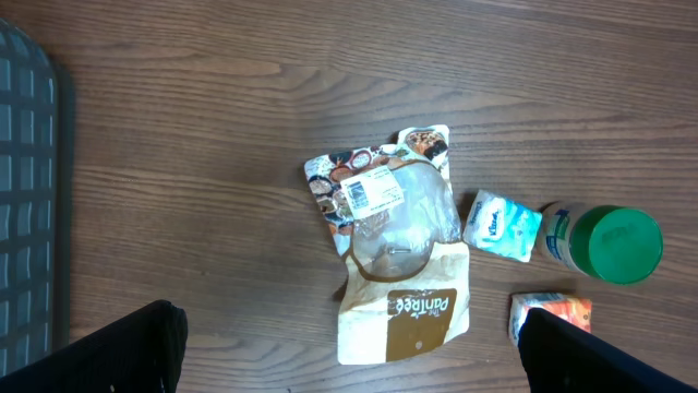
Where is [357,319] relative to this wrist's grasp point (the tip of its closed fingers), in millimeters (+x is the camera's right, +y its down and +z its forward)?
(7, 76, 224)

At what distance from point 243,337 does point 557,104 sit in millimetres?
411

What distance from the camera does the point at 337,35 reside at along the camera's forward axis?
0.356 meters

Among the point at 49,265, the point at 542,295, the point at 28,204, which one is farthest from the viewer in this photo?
the point at 542,295

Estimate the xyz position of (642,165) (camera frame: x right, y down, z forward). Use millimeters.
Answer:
(316, -34, 379)

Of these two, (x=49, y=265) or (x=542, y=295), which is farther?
(x=542, y=295)

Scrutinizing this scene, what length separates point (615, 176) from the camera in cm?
37.8

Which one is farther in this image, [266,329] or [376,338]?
[266,329]

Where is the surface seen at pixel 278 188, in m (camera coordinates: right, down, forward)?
(-0.073, -0.009, 0.361)

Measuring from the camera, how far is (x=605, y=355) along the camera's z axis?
6.7 centimetres

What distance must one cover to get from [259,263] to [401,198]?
0.162 metres

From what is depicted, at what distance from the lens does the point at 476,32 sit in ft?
1.188

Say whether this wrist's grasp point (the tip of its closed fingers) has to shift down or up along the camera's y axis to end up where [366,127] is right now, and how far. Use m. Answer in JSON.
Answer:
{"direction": "up", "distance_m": 0.105}

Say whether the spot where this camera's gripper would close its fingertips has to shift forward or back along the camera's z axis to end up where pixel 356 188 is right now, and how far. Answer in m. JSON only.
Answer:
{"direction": "forward", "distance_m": 0.218}

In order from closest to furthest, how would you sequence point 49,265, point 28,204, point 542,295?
1. point 28,204
2. point 49,265
3. point 542,295

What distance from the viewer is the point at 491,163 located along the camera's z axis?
1.216 feet

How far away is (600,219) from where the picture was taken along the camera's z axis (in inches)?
11.51

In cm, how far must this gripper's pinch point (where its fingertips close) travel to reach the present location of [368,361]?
25.4

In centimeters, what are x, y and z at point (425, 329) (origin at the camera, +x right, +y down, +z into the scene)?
(7.0, 12.3, 33.1)

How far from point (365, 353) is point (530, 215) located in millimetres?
202

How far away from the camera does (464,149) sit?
36.8 centimetres

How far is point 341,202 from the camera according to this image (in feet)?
1.031

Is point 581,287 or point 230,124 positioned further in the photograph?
point 581,287

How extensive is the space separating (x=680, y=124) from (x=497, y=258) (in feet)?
0.801

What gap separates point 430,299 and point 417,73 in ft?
0.734

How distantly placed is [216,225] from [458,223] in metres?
0.243

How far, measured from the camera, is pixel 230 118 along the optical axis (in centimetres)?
35.5
